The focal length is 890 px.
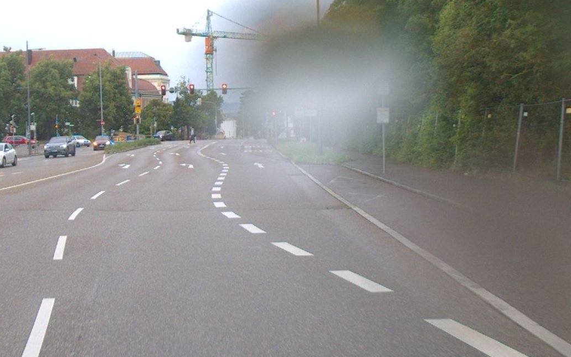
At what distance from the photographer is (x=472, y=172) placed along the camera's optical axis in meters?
28.8

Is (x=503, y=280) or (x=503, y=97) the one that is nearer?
(x=503, y=280)

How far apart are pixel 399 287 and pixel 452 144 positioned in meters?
23.9

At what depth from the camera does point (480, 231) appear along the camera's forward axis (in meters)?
14.1

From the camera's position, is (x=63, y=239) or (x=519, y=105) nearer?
(x=63, y=239)

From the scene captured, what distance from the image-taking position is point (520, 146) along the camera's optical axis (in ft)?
82.8

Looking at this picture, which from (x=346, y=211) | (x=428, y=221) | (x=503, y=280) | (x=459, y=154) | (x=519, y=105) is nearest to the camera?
(x=503, y=280)

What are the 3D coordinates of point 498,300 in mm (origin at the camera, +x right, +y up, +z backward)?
(1958, -1070, -8480)

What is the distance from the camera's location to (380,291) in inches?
356

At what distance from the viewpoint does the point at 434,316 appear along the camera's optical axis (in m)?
7.88

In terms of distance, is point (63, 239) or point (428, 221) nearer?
point (63, 239)

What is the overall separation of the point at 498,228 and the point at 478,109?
1610cm

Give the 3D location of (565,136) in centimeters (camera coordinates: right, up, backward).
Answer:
(760, 110, -2492)

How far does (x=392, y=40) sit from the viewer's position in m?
42.6

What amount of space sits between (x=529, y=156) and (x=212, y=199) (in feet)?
30.7

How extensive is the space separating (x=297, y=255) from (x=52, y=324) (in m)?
4.65

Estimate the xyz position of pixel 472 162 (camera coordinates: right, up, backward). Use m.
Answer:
(5.73, 0.49, -27.87)

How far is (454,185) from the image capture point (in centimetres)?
2305

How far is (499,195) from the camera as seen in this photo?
19.7 metres

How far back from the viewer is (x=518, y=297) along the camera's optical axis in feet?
28.5

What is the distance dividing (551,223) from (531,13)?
8990mm

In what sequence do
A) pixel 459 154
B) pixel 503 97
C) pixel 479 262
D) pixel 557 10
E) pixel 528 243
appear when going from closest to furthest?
pixel 479 262 < pixel 528 243 < pixel 557 10 < pixel 503 97 < pixel 459 154

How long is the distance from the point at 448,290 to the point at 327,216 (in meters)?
8.16
